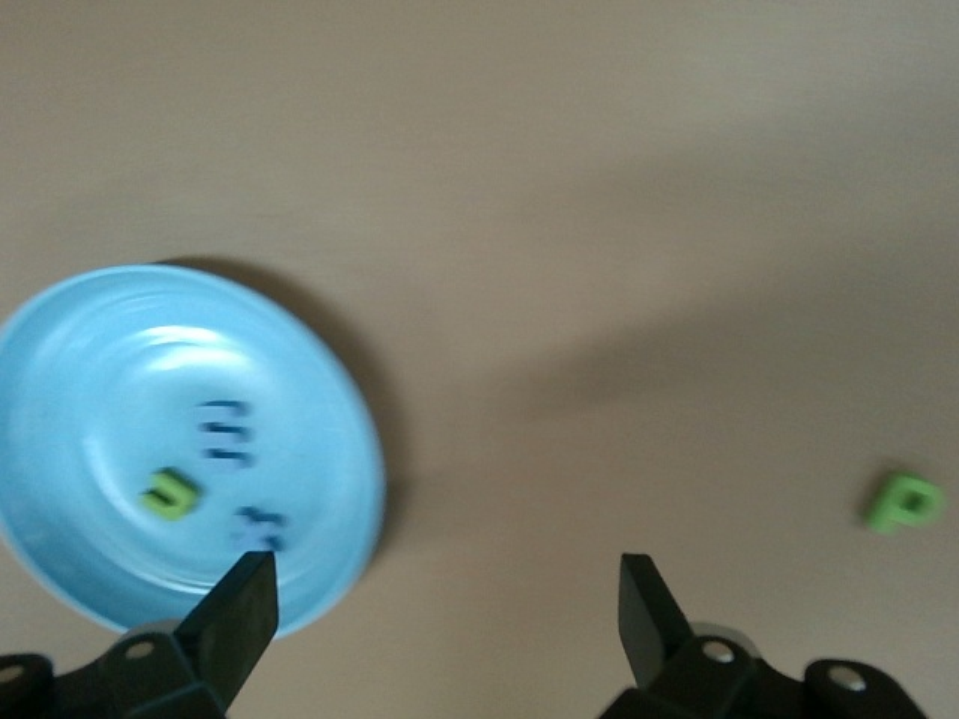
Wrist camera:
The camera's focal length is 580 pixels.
The gripper lines up with the green p-like letter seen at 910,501 by moving to the right.
On the horizontal axis of the image, the gripper is positioned relative to the blue plate seen at 185,430 on the right.
